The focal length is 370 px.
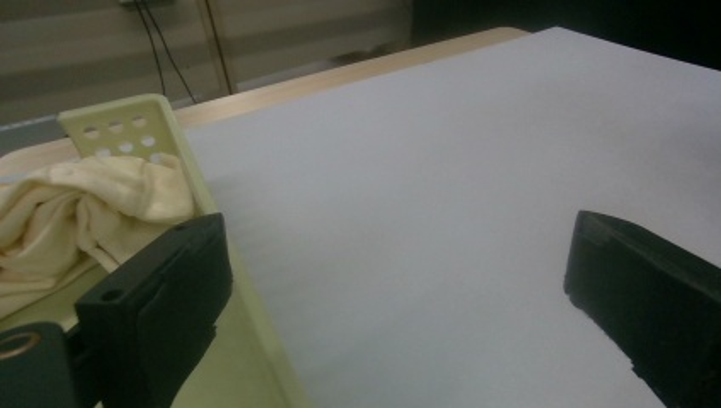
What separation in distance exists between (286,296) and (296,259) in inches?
1.21

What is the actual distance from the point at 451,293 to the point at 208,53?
144.2 cm

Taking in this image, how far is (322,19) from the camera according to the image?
1.566m

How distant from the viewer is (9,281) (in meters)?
0.207

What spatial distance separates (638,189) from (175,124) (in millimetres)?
356

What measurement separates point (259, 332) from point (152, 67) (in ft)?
4.665

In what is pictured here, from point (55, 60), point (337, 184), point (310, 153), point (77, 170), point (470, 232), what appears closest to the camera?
point (77, 170)

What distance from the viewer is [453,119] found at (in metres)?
0.396

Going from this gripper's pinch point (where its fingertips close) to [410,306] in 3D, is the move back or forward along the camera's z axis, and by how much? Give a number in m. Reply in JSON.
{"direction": "forward", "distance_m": 0.110}

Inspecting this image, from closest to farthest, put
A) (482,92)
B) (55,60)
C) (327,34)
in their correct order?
1. (482,92)
2. (55,60)
3. (327,34)

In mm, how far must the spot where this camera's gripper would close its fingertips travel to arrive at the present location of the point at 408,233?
160

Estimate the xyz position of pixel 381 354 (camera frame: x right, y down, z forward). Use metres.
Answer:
(0.011, 0.082, 0.201)

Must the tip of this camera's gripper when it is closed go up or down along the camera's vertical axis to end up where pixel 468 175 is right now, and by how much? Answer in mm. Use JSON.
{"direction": "up", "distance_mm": 32}

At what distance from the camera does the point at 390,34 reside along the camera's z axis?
1794 mm

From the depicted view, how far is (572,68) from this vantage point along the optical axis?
0.494 metres

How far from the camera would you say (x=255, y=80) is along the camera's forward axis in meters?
1.548

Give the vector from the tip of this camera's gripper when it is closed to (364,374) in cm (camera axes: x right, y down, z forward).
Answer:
(-0.8, 8.2, 7.9)

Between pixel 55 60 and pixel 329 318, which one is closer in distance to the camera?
pixel 329 318

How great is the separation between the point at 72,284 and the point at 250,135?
0.202 metres

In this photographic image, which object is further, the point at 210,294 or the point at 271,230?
the point at 271,230

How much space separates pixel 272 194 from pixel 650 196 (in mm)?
308

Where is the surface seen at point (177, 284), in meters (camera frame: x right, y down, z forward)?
(-0.035, 0.015, 0.070)

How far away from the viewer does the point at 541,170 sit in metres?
0.324

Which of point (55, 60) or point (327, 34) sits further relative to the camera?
point (327, 34)

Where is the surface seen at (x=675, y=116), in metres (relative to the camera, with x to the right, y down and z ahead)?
(0.339, -0.094, 0.394)

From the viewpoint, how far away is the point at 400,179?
12.58 inches

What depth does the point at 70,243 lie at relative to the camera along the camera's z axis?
213mm
